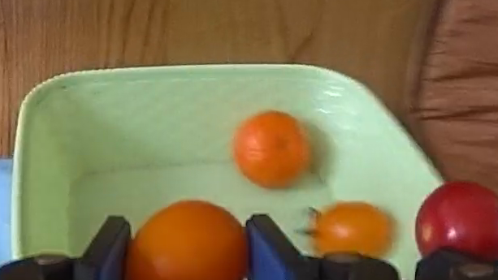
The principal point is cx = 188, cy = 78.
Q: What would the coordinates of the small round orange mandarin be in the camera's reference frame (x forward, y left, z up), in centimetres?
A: (26.6, -3.3, -2.6)
